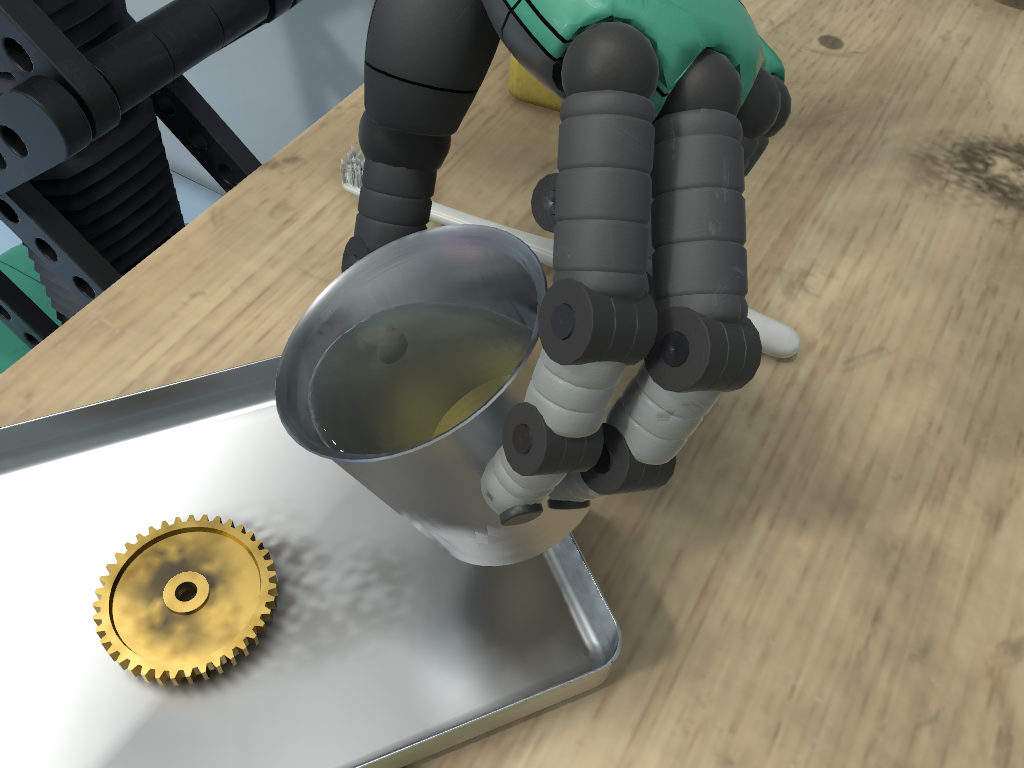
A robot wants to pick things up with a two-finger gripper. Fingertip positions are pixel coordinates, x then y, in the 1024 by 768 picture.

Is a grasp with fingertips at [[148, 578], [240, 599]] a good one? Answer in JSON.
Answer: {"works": false, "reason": "too_narrow"}

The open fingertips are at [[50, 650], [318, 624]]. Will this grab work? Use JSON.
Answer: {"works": true}

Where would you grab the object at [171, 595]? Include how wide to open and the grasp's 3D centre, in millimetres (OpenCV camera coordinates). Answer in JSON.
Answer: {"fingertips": [[59, 662], [306, 544]], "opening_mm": 70, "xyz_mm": [-90, 60, 255]}

